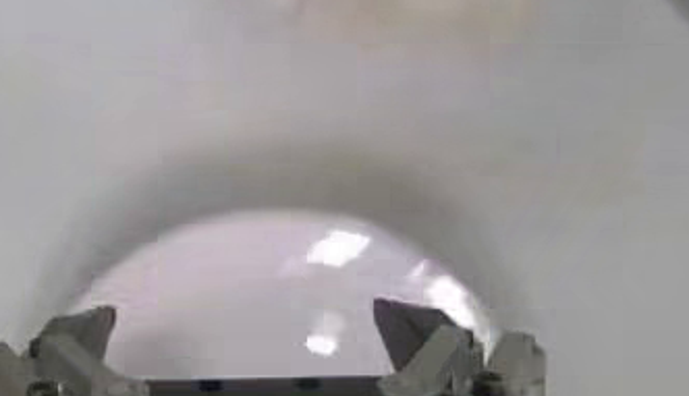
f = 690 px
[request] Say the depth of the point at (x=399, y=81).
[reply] 45.4 centimetres
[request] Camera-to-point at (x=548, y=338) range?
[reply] 47.1 centimetres
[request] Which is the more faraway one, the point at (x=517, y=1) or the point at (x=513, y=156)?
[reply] the point at (x=513, y=156)
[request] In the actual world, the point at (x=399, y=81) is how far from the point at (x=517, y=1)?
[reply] 19.8 centimetres
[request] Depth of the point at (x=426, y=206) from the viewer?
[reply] 45.5 centimetres
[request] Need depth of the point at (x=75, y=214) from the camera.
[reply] 40.4 centimetres
